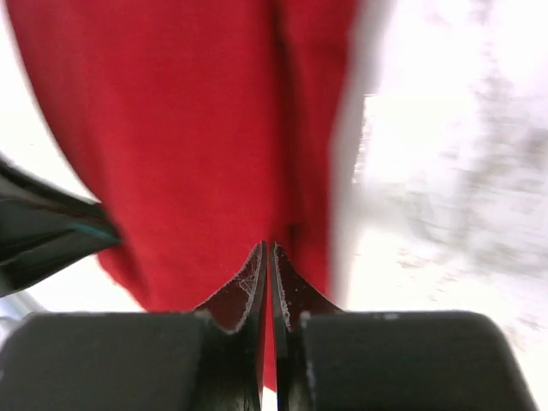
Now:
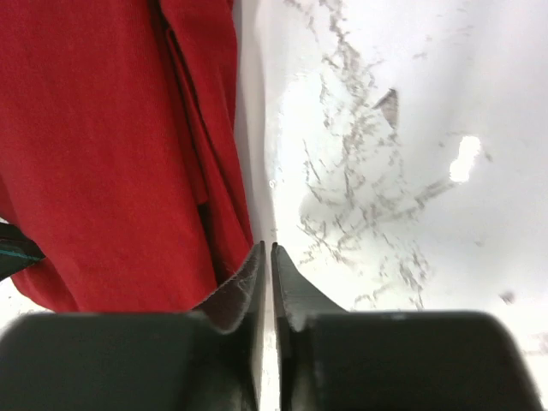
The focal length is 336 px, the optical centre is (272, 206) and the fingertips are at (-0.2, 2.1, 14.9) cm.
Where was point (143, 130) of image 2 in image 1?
[244, 145]
